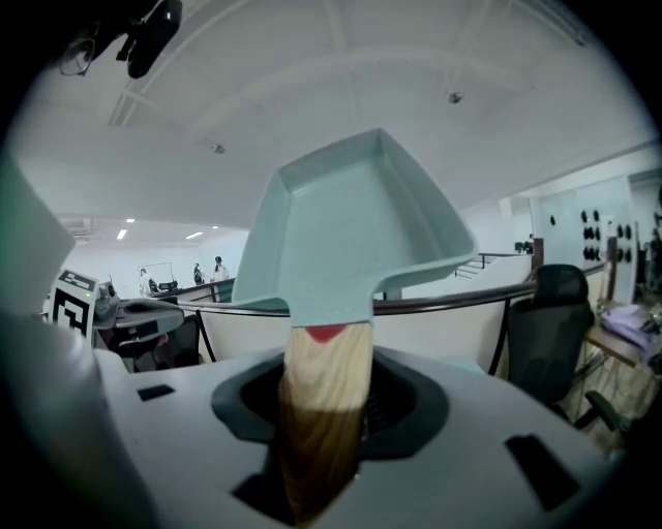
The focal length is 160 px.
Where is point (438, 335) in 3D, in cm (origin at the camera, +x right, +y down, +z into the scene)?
(47.5, 30.9, 59.0)

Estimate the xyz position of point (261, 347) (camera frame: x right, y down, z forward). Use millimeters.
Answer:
(-405, 467, 796)

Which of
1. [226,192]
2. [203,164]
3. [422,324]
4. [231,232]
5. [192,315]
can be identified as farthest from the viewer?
[231,232]

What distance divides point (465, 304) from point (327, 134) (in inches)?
126.47

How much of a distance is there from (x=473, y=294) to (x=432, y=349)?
0.323 m

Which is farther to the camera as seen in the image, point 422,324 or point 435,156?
point 435,156

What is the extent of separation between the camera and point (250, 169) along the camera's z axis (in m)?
2.993

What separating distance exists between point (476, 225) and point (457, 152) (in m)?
2.047

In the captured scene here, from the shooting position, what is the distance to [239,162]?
8.676ft

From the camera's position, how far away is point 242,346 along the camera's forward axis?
83.3 centimetres

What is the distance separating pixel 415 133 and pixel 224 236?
707.0 cm

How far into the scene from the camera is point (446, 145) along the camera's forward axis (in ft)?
7.997

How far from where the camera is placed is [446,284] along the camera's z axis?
4.702 metres

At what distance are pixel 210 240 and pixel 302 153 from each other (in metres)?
5.820

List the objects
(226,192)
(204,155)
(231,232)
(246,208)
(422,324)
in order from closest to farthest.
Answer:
(422,324), (204,155), (226,192), (246,208), (231,232)

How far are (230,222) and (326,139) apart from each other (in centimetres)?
262.3

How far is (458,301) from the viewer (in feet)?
1.918

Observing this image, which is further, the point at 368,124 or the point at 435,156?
the point at 435,156

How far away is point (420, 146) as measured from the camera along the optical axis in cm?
261.4

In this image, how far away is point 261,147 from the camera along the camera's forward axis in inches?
94.14

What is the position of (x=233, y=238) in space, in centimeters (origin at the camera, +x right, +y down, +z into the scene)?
(-394.6, -113.7, 563.0)

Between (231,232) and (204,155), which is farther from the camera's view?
(231,232)

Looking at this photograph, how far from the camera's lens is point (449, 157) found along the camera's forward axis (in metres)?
2.800
